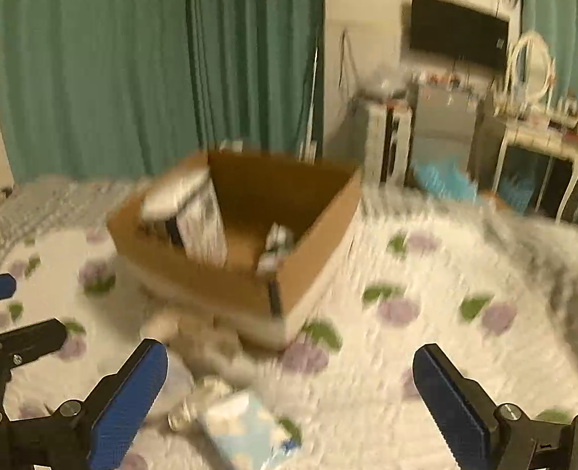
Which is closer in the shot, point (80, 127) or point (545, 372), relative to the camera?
point (545, 372)

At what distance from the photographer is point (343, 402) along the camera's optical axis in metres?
0.247

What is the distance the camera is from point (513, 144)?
165.9cm

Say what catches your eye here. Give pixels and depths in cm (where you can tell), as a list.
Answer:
- quilt (470, 371)
- dressing table (543, 139): 143.5 cm
- pale blue tissue packet (249, 438): 18.6 cm

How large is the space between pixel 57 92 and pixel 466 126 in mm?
2047

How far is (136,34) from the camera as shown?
123.0cm

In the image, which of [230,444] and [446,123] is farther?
[446,123]

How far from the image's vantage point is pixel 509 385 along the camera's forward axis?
0.221 metres

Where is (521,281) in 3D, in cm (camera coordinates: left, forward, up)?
(-27.5, 29.4, -5.0)

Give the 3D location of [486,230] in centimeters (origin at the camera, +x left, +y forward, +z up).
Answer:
(-30.1, 41.0, 1.1)

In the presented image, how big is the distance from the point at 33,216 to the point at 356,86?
77.08 inches

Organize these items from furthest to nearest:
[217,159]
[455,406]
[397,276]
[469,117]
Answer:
[469,117] > [217,159] > [397,276] > [455,406]

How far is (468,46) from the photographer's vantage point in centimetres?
154.9

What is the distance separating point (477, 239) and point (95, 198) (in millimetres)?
701

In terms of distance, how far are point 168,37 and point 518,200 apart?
2.429 m

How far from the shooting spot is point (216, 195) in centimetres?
45.5

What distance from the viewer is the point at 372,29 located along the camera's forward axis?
66.20 inches

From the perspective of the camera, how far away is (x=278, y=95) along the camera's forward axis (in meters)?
2.047
